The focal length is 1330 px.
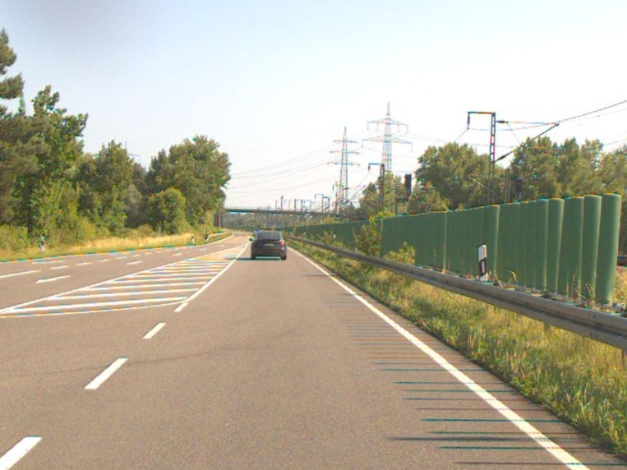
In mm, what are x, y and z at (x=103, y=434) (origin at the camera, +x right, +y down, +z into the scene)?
(-1580, 1431, 10023)

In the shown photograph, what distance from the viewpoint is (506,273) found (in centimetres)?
2109

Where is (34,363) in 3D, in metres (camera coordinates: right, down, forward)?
(-3.19, 1.40, 15.13)

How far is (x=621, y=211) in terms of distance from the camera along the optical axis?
15.1 m

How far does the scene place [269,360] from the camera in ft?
51.5

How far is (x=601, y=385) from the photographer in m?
12.5

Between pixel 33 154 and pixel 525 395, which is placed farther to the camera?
pixel 33 154

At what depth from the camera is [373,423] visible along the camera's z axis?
1055 cm

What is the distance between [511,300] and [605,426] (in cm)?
898

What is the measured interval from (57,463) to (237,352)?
311 inches

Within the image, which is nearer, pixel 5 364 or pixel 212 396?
pixel 212 396

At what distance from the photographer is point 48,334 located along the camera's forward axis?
19.1 m

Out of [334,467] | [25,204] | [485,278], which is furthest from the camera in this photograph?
[25,204]

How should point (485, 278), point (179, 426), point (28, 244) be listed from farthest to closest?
point (28, 244)
point (485, 278)
point (179, 426)

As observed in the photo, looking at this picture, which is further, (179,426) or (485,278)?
(485,278)

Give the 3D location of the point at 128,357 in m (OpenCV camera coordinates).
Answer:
(-2.21, 1.39, 15.90)

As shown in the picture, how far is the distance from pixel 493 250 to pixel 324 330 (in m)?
3.74

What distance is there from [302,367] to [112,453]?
236 inches

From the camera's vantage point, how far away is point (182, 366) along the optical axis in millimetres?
14968

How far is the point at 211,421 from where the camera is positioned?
35.1ft

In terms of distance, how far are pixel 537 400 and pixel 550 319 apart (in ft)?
13.5

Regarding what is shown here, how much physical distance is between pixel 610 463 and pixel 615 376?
4295 mm

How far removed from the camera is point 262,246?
66.8 metres
